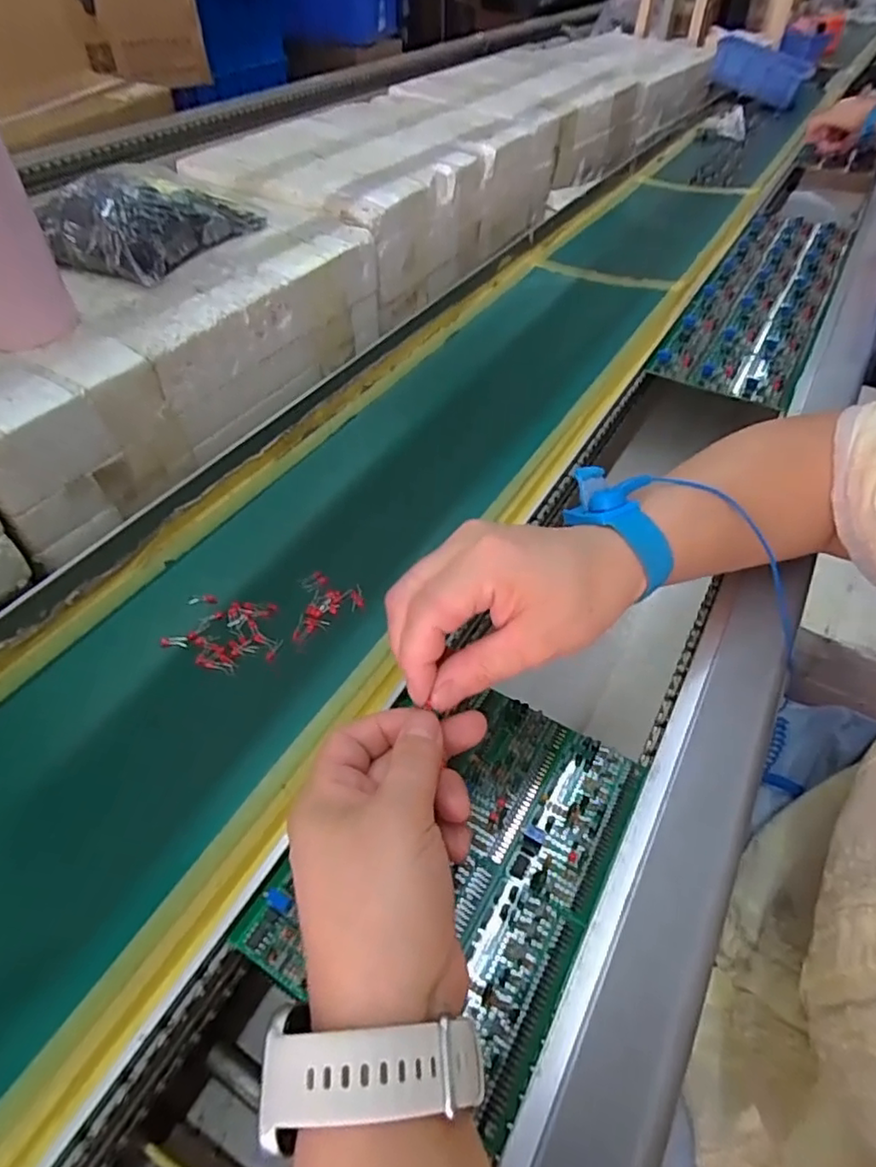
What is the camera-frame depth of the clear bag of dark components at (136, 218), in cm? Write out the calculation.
Edge pixels: (35, 207), (265, 221)
Physical span across the line of sight ≈ 21.4 cm
Apparent span = √((265 − 35)² + (221 − 207)²) = 230 px
Focal length ≈ 610 px
Distance from the camera = focal length × physical span ÷ apparent span = 610 × 21.4 ÷ 230 = 56.8 cm
